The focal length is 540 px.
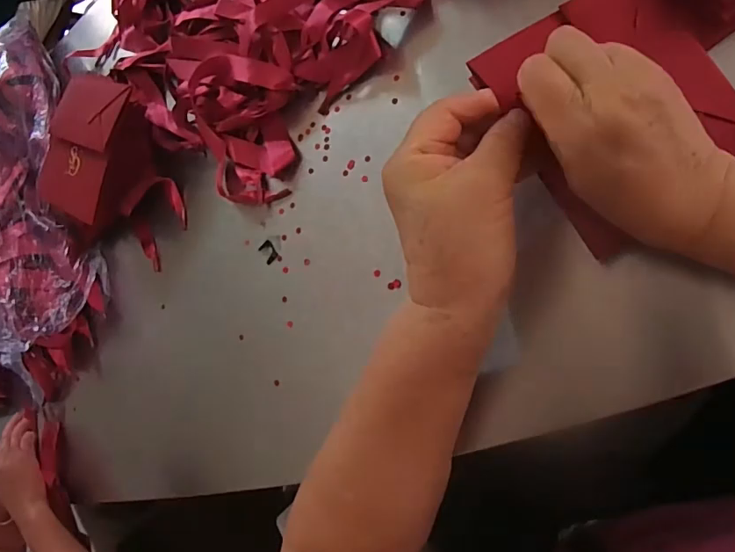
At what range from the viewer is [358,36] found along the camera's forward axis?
1.273ft

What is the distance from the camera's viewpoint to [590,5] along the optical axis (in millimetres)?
281

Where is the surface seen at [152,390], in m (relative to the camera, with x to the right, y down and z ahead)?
(-0.220, 0.112, 0.506)

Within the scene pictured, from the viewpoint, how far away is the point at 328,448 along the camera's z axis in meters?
0.31

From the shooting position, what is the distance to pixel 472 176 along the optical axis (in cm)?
25.2

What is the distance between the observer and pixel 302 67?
422 millimetres

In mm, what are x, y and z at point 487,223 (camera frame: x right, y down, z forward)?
(56, -25, 251)

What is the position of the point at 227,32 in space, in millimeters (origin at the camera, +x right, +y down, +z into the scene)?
(-145, -233, 478)

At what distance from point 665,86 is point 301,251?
0.941ft

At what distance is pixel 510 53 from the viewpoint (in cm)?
28.6

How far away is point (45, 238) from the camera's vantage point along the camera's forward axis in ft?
1.81

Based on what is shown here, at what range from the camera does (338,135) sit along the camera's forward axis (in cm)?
41.6

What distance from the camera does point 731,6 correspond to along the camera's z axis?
25.3 cm

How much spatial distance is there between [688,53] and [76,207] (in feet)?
1.81
